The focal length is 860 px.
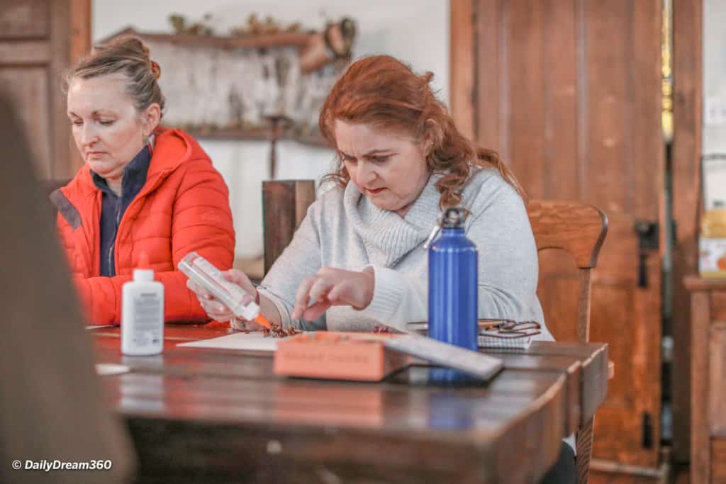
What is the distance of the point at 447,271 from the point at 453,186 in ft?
2.07

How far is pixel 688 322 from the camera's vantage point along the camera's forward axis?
3.38 metres

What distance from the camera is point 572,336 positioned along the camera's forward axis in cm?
335

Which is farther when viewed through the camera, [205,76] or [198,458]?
[205,76]

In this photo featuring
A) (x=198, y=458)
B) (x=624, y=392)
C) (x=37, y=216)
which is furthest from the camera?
(x=624, y=392)

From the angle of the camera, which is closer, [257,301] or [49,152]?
[257,301]

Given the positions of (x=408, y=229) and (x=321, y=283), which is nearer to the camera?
(x=321, y=283)

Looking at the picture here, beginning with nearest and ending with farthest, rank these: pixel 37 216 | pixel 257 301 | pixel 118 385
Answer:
pixel 37 216, pixel 118 385, pixel 257 301

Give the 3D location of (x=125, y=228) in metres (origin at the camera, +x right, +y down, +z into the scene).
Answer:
(-0.56, -0.03, 2.02)

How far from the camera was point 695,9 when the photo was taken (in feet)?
10.9

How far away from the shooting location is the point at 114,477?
582 mm

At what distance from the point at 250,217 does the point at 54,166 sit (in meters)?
1.09

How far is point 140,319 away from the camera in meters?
1.30

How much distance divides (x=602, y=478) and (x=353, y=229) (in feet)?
6.26

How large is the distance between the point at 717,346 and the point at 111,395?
2395 millimetres

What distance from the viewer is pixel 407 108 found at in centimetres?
175

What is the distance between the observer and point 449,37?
373 cm

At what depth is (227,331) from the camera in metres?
1.68

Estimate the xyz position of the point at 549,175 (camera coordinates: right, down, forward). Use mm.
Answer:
(769, -275, 3543)

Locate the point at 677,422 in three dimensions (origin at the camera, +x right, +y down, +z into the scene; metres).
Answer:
(1.24, 0.71, 3.37)

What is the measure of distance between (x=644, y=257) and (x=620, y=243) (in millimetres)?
105

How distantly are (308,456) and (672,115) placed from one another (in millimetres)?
2990

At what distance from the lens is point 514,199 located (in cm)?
175
